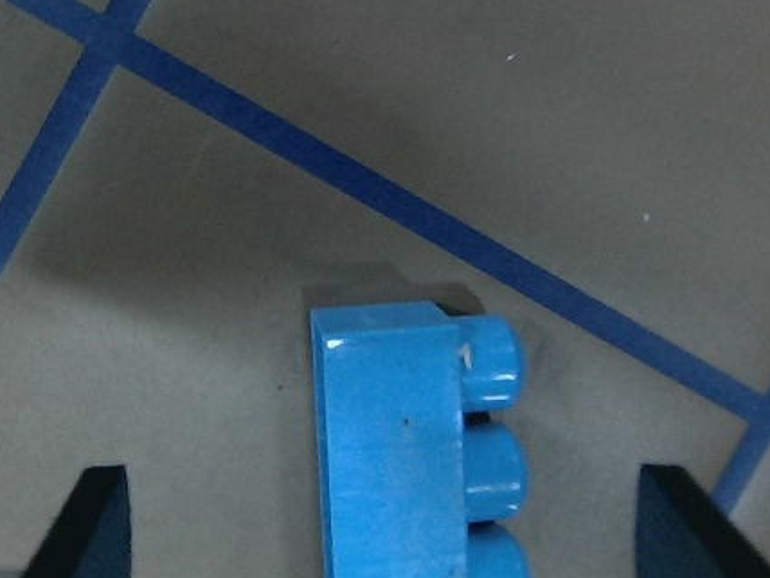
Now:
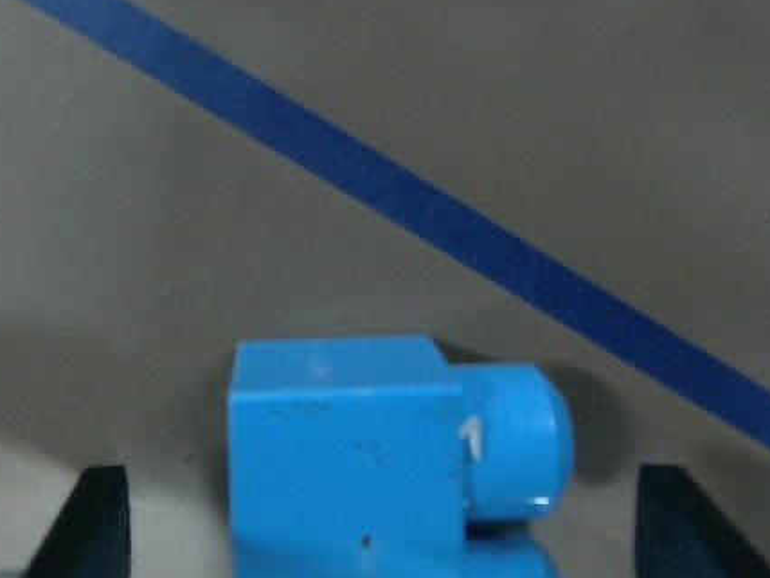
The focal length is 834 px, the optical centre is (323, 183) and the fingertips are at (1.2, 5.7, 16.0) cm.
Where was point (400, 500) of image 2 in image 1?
[426, 395]
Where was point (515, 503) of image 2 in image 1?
[492, 397]
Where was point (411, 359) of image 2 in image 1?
[424, 313]
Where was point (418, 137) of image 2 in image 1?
[420, 174]
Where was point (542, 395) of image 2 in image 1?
[507, 332]
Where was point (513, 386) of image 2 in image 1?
[489, 327]
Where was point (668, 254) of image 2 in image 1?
[578, 243]
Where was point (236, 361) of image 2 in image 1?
[311, 320]
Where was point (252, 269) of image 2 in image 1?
[318, 261]
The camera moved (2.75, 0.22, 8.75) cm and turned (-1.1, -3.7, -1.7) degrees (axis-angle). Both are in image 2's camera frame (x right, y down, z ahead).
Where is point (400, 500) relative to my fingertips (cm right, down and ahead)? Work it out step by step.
In image 1: (426, 395)
Lens distortion: small
Corrected for the turn = (426, 395) rotated by (1.1, 3.7, 1.7) degrees = (474, 384)
Parallax in y = 384 - 500 = -116 px
Pixels from centre = 384 - 183 = 201 px
Depth = (focal length * move down - pixels from centre * move ahead) / parallax = (834 * 0.22 - 201 * 8.75) / (-116) = (183.48 - 1758.75) / (-116) = -1575.27 / (-116) = 13.6 cm
Right of the camera = (x - centre x) * depth / focal length = (400 - 323) * 13.6 / 834 = 1.3 cm
Down from the camera = (y - centre y) * depth / focal length = (500 - 183) * 13.6 / 834 = 5.2 cm
From the fingertips = (right, down, depth) - fingertips = (1.3, 5.2, 13.6) - (1.2, 5.7, 16.0) = (0.1, -0.5, -2.4) cm
Would closing now pinch that exact spot? yes
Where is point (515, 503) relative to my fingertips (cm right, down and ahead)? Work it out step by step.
In image 1: (492, 397)
Lens distortion: small
Corrected for the turn = (492, 397) rotated by (1.1, 3.7, 1.7) degrees = (542, 389)
Parallax in y = 389 - 503 = -114 px
Pixels from centre = 389 - 183 = 206 px
Depth = (focal length * move down - pixels from centre * move ahead) / parallax = (834 * 0.22 - 206 * 8.75) / (-114) = (183.48 - 1802.5) / (-114) = -1619.02 / (-114) = 14.2 cm
Right of the camera = (x - centre x) * depth / focal length = (515 - 323) * 14.2 / 834 = 3.3 cm
Down from the camera = (y - centre y) * depth / focal length = (503 - 183) * 14.2 / 834 = 5.4 cm
From the fingertips = (right, down, depth) - fingertips = (3.3, 5.4, 14.2) - (1.2, 5.7, 16.0) = (2.1, -0.3, -1.8) cm
Would closing now pinch that exact spot? maybe
